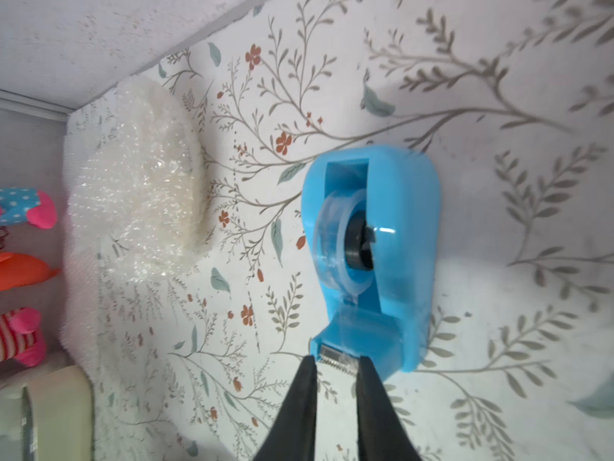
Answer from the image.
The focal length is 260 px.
Left or right: which way does the bubble wrap at (x=138, y=194) travel to reach the blue tape dispenser in this shot?

right

Toward the blue tape dispenser: does the bubble wrap at (x=138, y=194) go closer to the camera or farther from the camera?

closer

Can you tell me whether the gripper should move up or down in the image to get closer to the blue tape dispenser?

up

